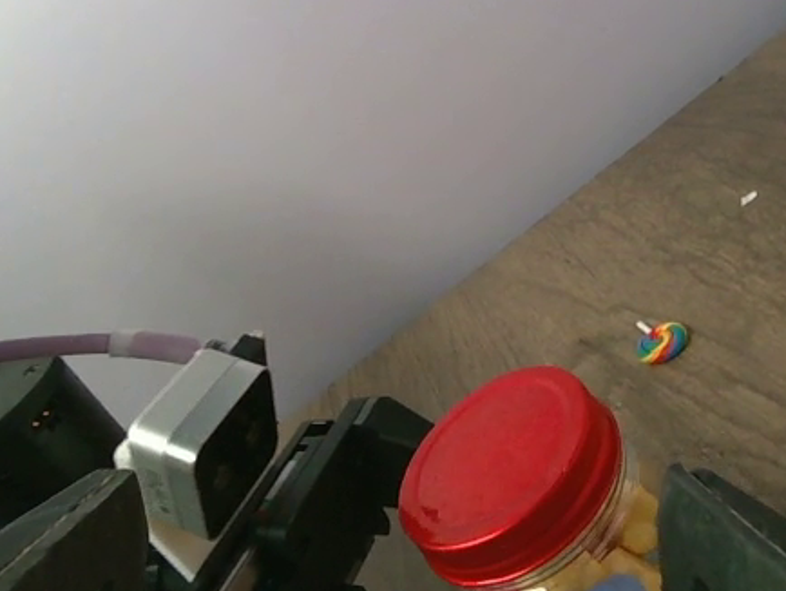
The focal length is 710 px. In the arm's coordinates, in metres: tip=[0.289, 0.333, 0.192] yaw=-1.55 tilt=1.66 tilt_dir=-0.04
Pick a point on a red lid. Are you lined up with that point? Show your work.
Red lid: at (513, 472)
Spot straight below the gripper: below the image
Offset right in the image ≈ -0.004 m
Offset up in the image ≈ 0.074 m
Image right, in the arm's axes = (cos(yaw), sin(yaw)) = (cos(-1.55), sin(-1.55)) = (0.021, -1.000)
Image up, in the arm's axes = (-sin(yaw), cos(yaw)) = (1.000, 0.021)
Move = offset right · image right + offset up · image up = -0.004 · (0.021, -1.000) + 0.074 · (1.000, 0.021) = (0.074, 0.006) m
Target = tip + move = (0.289, 0.333) + (0.074, 0.006) = (0.363, 0.339) m
Distance to move = √(0.074² + 0.006²) = 0.074 m
Lined up (within 0.02 m)? 0.074 ≥ 0.02, so no
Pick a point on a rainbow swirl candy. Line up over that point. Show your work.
Rainbow swirl candy: at (667, 341)
Spot straight below the gripper: below the image
Offset right in the image ≈ 0.055 m
Offset up in the image ≈ 0.259 m
Image right, in the arm's axes = (cos(yaw), sin(yaw)) = (cos(-1.55), sin(-1.55)) = (0.021, -1.000)
Image up, in the arm's axes = (-sin(yaw), cos(yaw)) = (1.000, 0.021)
Move = offset right · image right + offset up · image up = 0.055 · (0.021, -1.000) + 0.259 · (1.000, 0.021) = (0.260, -0.050) m
Target = tip + move = (0.289, 0.333) + (0.260, -0.050) = (0.549, 0.283) m
Distance to move = √(0.260² + (-0.050)²) = 0.265 m
Lined up before the move (within 0.02 m)? 0.265 ≥ 0.02, so no
